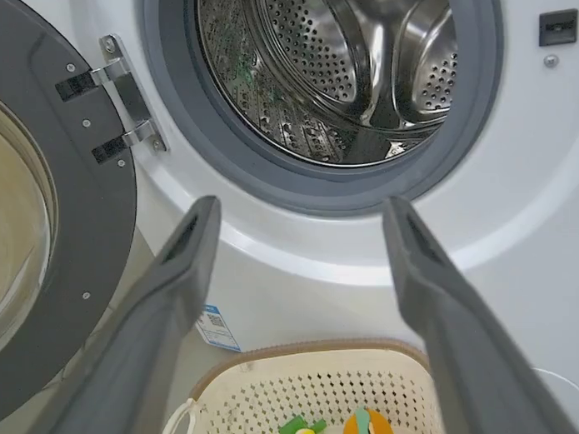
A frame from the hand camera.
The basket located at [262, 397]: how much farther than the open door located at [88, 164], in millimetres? It's 130 millimetres deeper.
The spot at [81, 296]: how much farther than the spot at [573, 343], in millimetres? It's 68 millimetres deeper.
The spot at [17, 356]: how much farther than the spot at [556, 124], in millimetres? It's 133 millimetres deeper.
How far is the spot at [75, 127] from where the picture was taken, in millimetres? Depth: 417 millimetres.
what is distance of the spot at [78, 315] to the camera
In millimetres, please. Roughly 461 millimetres.
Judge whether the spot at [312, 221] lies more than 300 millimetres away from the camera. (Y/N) Y
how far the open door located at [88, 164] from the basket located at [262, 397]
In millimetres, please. My estimate is 368 millimetres.
